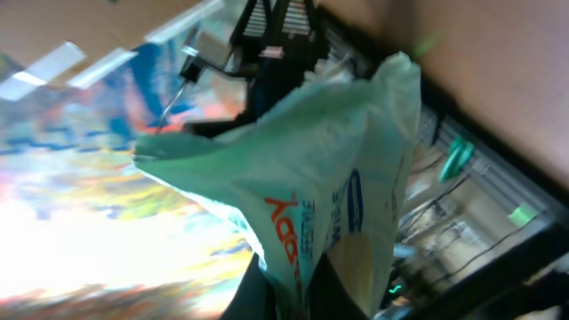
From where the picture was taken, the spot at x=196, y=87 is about 92.3 centimetres away.
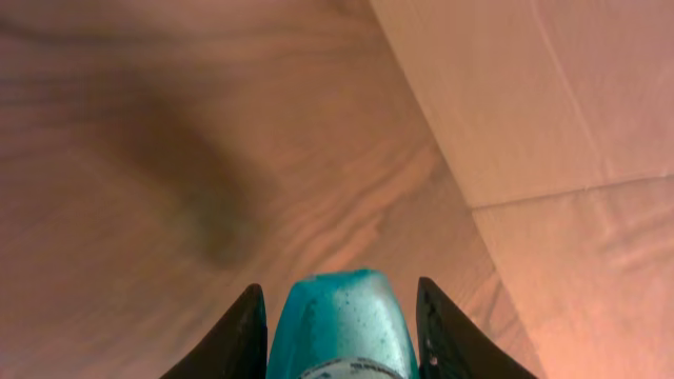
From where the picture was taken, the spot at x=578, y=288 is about 43.4 centimetres away.
